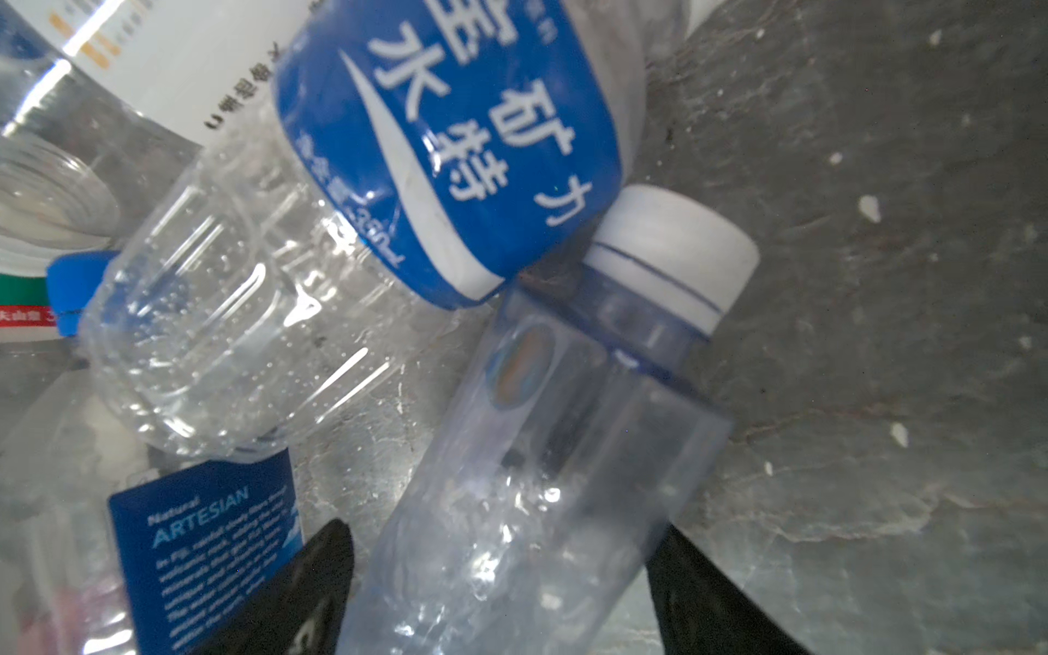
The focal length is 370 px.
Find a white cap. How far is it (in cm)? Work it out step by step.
Location: (667, 249)
Edges: (607, 213), (741, 291)
Size in the image = √((741 - 607)² + (291 - 213)²) = 155 px
True size ≈ 2.9 cm
Depth = focal length · true size / size in the image = 370 · 2.9 / 155 = 6.9 cm
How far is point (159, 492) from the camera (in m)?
0.093
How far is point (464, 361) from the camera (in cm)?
12.4
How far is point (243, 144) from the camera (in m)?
0.066
